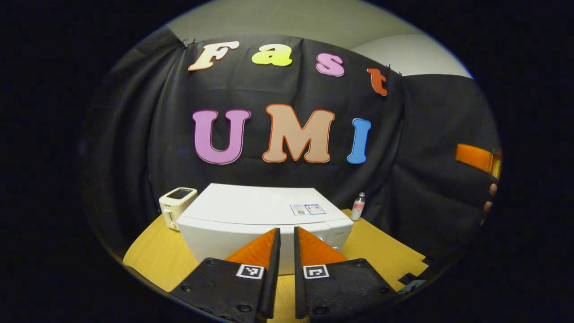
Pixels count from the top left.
Operator: Which object has the greater depth, pixel column 265, row 130 or pixel column 222, row 223?
Robot: Pixel column 265, row 130
Operator: Find the depth of pixel column 216, row 66. A rough figure will do. Say it as you would aloud.
Robot: Fifty-five centimetres
Operator: Quick one: depth of pixel column 355, row 77? A rough figure will do. Say it as you would aloud.
Robot: Sixty-eight centimetres
Operator: Compare the depth of pixel column 245, row 180 and pixel column 326, row 195; which is closer to the camera?
Robot: Pixel column 245, row 180
Operator: What distance is pixel column 349, row 76 from the camera at? A rough figure will do. Say it as you would aloud.
Robot: Sixty-seven centimetres
